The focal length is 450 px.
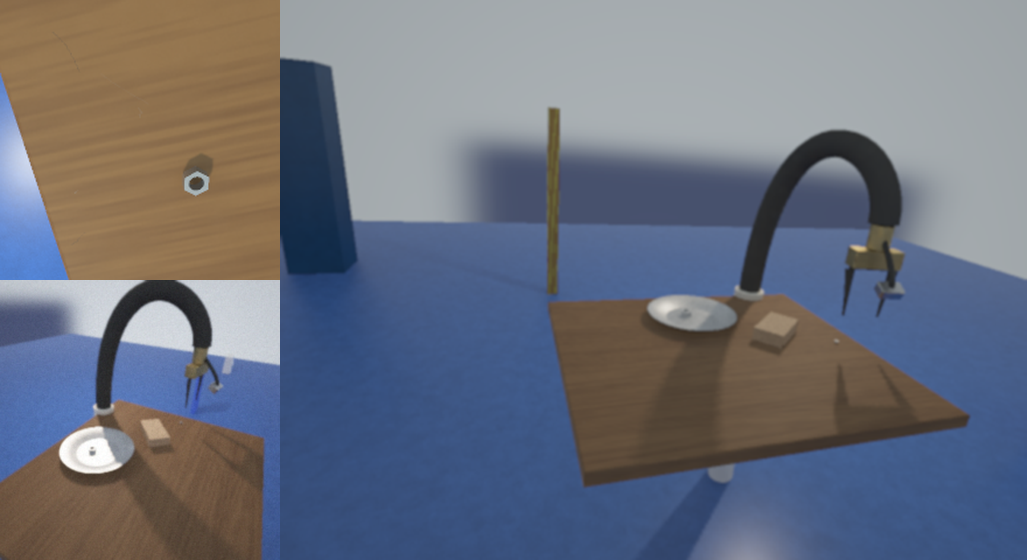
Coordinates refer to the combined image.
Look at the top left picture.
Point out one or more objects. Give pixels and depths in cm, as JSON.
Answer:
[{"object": "nut", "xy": [198, 186], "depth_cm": 18.8}]

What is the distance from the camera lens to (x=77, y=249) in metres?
0.198

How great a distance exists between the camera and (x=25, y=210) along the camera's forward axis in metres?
0.985

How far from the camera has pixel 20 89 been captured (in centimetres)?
16.8

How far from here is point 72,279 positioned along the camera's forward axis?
8.06 inches
